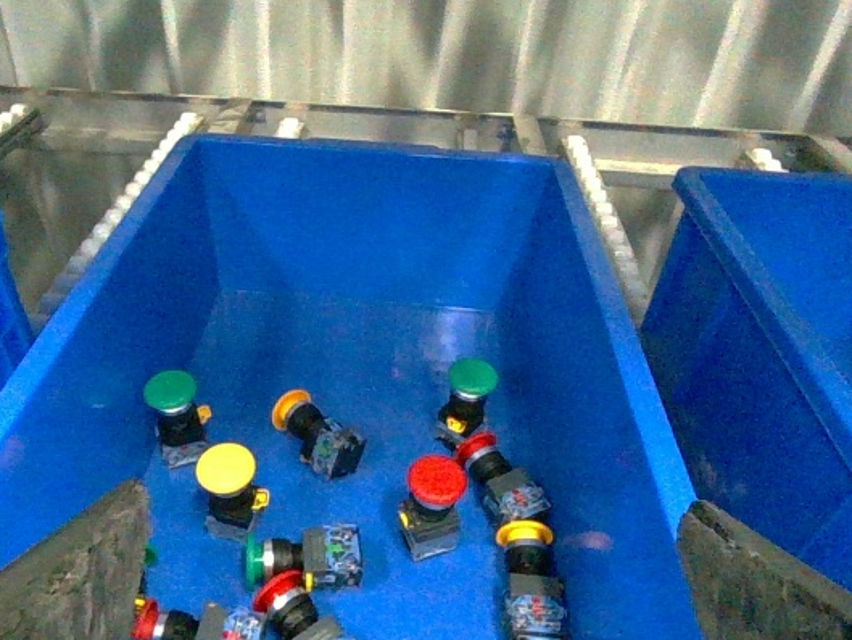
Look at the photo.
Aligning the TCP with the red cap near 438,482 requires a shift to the right.
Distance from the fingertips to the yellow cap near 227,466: 34.7 cm.
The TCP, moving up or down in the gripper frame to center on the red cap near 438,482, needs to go 21.0 cm down.
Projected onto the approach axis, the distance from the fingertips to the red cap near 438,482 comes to 25.5 cm.
